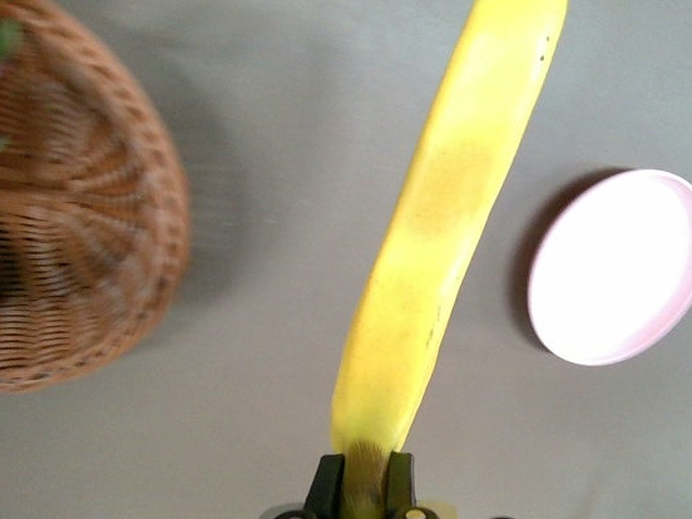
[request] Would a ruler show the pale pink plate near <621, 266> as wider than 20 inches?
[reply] no
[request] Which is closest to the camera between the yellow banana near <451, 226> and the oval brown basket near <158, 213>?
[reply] The yellow banana is closer.
